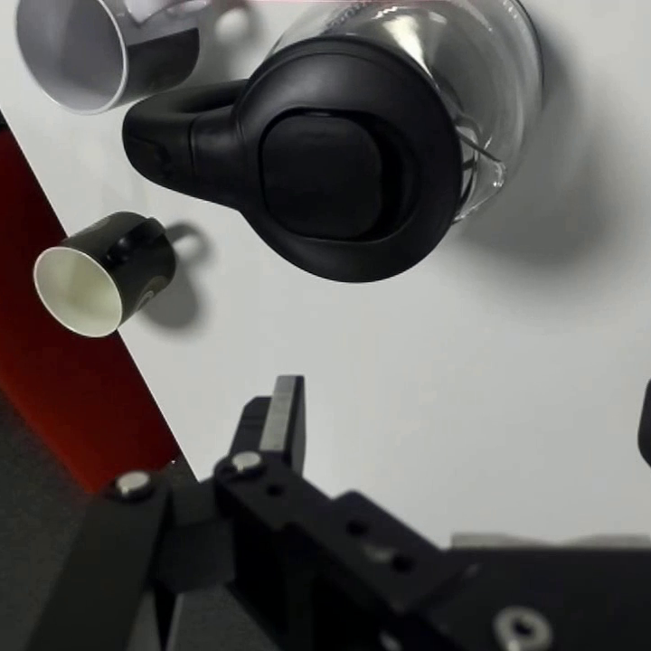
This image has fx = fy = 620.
Question: Would the dark mug near (131,262) go between two walls 15 centimeters apart?
Answer: Yes.

Question: The dark mug near (131,262), length end to end (centimeters)?
Answer: 12.7 centimeters.

Question: Calculate the distance from the kettle near (361,157) to the dark mug near (131,262). Report lengths in centimeters.
Answer: 34.0 centimeters.

